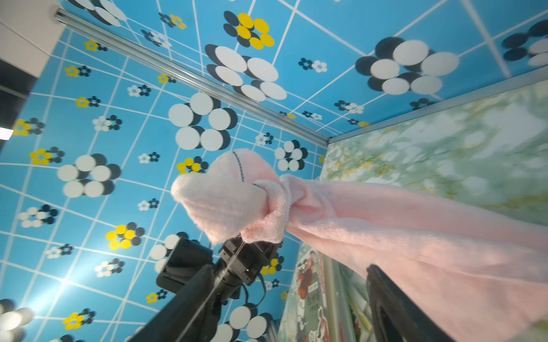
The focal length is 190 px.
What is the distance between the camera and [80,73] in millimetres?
603

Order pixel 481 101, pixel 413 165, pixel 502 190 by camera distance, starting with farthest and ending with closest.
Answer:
pixel 413 165 → pixel 481 101 → pixel 502 190

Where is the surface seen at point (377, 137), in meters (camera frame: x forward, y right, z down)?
(0.523, 0.260, -0.077)

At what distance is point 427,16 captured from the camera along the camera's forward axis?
11.06 inches

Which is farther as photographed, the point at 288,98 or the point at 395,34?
the point at 288,98

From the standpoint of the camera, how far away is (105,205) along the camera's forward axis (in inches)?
24.18

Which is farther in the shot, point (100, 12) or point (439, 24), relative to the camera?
point (100, 12)

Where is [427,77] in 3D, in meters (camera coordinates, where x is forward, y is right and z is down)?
(0.377, 0.287, -0.168)

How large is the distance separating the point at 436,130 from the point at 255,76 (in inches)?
18.07

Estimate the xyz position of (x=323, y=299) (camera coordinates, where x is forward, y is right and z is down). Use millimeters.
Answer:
(442, 95, 284)

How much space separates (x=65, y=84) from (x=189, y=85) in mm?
356

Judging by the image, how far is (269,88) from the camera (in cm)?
60.1

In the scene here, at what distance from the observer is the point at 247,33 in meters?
0.420

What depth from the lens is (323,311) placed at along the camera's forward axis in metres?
0.429

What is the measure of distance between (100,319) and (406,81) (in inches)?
41.62

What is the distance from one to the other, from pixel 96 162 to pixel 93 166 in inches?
0.55

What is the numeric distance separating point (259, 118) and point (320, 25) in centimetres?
43.4

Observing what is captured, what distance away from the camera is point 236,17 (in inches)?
15.37

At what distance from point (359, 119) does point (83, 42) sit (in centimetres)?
90.1

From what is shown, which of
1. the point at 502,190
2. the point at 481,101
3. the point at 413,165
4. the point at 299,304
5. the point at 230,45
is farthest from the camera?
the point at 299,304

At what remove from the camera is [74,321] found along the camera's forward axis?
58.6cm

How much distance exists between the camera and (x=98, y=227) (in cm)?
60.8

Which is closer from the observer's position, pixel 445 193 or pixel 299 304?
pixel 445 193
